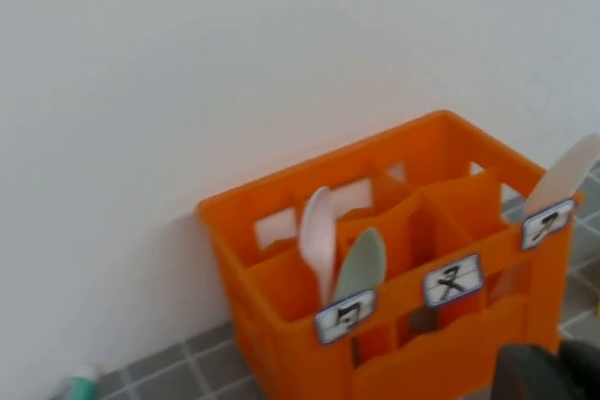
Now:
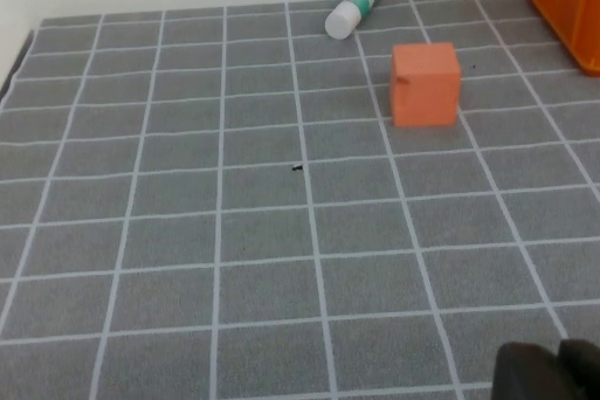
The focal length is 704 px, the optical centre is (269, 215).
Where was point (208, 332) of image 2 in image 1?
out of view
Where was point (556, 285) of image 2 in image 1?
out of view
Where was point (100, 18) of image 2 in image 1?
out of view
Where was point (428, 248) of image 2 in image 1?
out of view
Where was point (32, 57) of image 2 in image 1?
out of view
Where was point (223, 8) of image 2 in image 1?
out of view
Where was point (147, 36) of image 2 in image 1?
out of view
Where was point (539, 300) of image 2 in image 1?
out of view
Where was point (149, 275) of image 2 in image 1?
out of view
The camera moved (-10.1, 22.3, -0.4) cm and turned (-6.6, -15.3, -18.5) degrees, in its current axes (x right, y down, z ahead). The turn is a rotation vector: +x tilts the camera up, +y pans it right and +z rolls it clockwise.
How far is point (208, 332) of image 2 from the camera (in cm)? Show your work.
Match in image 1: out of view, so can't triangulate
Depth ≈ 31.7 cm
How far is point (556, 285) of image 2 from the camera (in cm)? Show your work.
Match in image 1: out of view, so can't triangulate
Depth ≈ 32.5 cm
